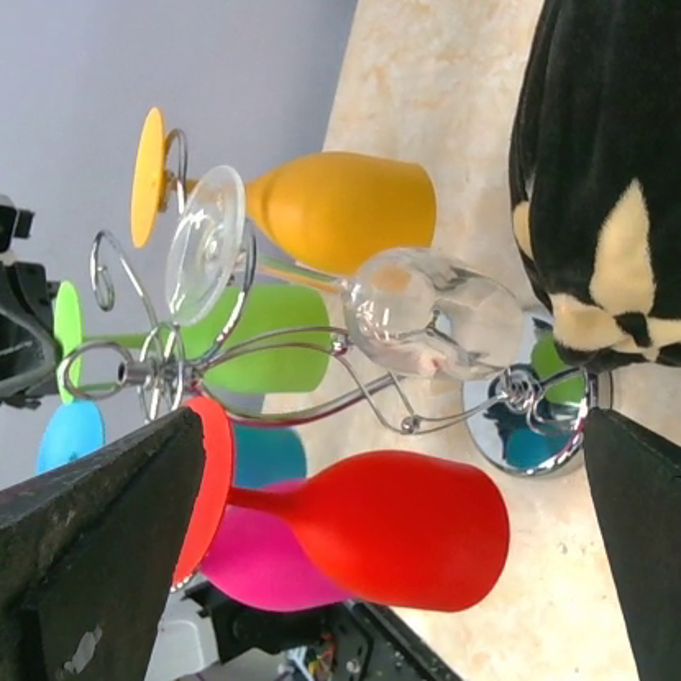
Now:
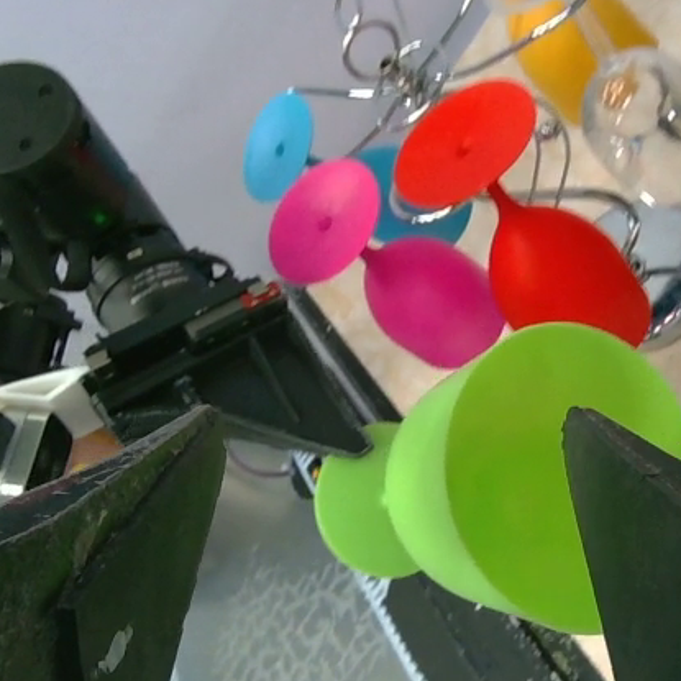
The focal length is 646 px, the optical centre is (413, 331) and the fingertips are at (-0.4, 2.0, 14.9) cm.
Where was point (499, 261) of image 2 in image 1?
[307, 547]
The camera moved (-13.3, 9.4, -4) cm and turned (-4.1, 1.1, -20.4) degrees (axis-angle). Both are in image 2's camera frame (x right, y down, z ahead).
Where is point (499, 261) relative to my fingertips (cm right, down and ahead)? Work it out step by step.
Match in image 1: (307, 547)
Lens distortion: small
Without the rotation = (307, 547) rotated by (4.1, -1.1, 20.4) degrees = (237, 447)
Parallax in x = 237 - 499 = -262 px
Pixels from centre = 237 - 413 = -176 px
Depth = (focal length * move right - pixels from centre * move ahead) / parallax = (646 * (-13.3) - (-176) * (-4)) / (-262) = (-8591.8 - 704) / (-262) = -9295.8 / (-262) = 35.5 cm
Right of the camera = (x - centre x) * depth / focal length = (499 - 413) * 35.5 / 646 = 4.7 cm
Down from the camera = (y - centre y) * depth / focal length = (261 - 331) * 35.5 / 646 = -3.8 cm
Offset = (right, down, depth) - fingertips = (4.7, -3.8, 35.5) - (-0.4, 2.0, 14.9) = (5.1, -5.8, 20.6) cm
Between the fingers? no
